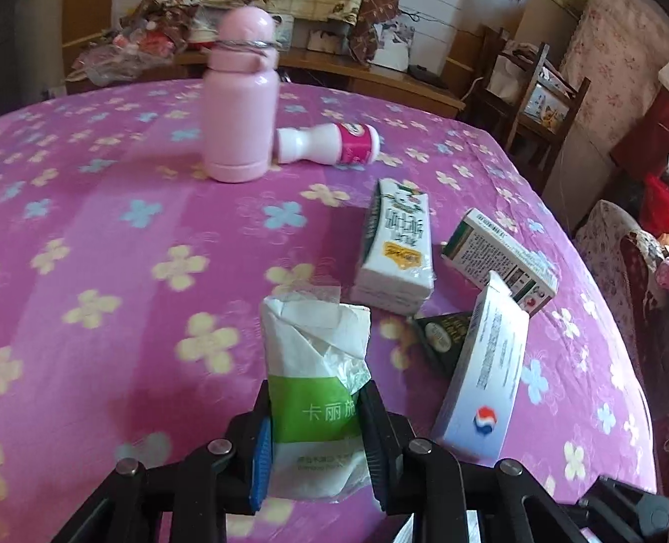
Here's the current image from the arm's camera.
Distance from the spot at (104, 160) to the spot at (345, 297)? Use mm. 322 millimetres.
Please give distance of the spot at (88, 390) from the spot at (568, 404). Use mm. 362 millimetres.
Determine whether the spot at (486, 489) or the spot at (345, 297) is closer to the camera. The spot at (486, 489).
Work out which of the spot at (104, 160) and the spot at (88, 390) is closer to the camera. The spot at (88, 390).
